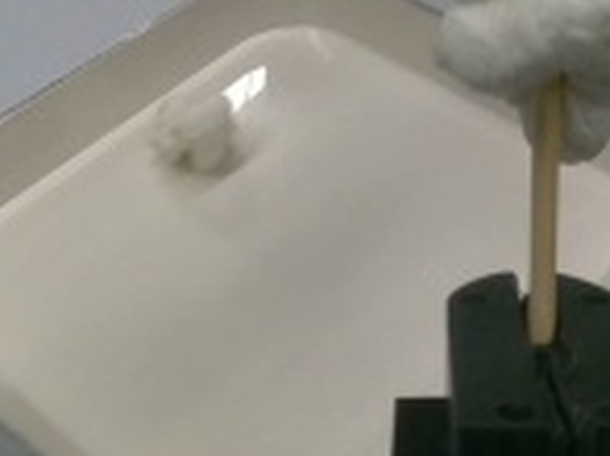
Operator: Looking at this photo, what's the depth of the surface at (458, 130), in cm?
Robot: 24.0 cm
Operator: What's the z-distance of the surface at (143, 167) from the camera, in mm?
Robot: 244 mm
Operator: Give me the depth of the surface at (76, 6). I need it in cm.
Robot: 30.0 cm
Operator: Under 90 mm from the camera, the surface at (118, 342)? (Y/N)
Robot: N
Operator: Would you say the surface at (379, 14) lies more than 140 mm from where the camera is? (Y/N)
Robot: Y
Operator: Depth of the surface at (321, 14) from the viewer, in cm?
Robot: 27.2 cm
